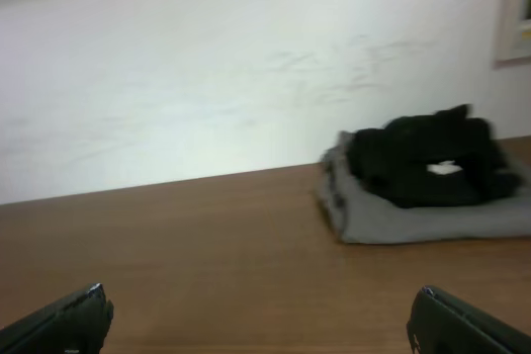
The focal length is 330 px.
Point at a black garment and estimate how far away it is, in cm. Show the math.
Pixel: (391, 152)
Edges: (356, 177), (499, 148)
Span in the image = sqrt((499 - 356)^2 + (177 - 148)^2) = 146 px
Physical span ≈ 18.7 cm
Distance from the camera = focal length * physical span / span in the image = 330 * 18.7 / 146 = 42.3 cm
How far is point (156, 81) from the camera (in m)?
0.579
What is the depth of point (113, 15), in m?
0.533
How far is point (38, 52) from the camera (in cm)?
57.0
